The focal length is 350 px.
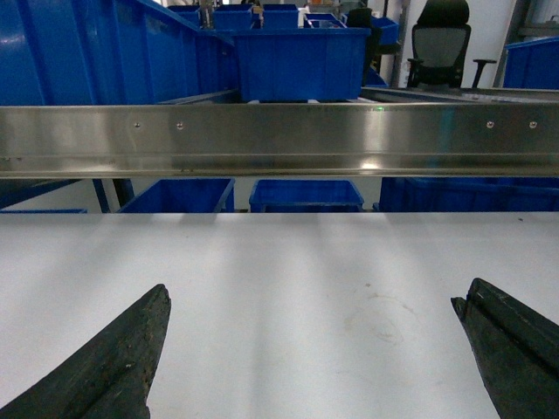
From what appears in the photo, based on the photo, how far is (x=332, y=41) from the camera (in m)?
0.886

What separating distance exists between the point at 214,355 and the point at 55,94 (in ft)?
1.314

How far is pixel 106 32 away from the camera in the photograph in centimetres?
44.7

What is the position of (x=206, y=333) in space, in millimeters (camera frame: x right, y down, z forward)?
(-83, 118, 359)

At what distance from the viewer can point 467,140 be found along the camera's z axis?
18.97 inches

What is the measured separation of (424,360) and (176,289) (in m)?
0.279

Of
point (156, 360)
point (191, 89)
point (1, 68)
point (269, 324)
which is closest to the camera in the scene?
point (156, 360)

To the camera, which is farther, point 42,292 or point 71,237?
point 71,237

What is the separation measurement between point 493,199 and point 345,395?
0.729 meters

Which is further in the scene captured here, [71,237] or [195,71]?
[195,71]

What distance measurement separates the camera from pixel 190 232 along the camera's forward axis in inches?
20.68

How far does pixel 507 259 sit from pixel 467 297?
1.454ft

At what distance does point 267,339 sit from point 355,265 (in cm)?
16.0

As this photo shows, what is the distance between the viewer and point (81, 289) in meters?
0.419

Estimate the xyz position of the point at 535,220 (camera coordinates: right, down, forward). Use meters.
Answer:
(0.392, 0.005, 0.555)

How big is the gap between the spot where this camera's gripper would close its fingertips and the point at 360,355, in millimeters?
266

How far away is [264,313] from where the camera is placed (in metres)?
0.382

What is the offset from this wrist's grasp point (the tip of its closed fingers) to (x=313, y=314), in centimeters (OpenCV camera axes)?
(1.8, 8.3, 28.2)

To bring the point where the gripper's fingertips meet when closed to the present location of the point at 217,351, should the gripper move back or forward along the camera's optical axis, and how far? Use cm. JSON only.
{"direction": "forward", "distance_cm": 23.9}

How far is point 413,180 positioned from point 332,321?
57.6 cm

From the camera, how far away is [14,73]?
451mm

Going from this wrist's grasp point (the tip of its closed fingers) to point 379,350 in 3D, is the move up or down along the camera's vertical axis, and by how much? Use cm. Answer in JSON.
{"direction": "down", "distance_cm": 10.7}

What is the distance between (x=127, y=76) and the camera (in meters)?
0.502

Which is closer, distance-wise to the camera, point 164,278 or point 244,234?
point 164,278

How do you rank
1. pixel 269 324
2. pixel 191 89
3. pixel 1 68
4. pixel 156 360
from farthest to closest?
pixel 191 89
pixel 1 68
pixel 269 324
pixel 156 360

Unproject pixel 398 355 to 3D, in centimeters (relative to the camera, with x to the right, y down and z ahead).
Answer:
(10.5, 13.2, 33.5)

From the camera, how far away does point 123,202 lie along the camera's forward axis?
4.459 ft
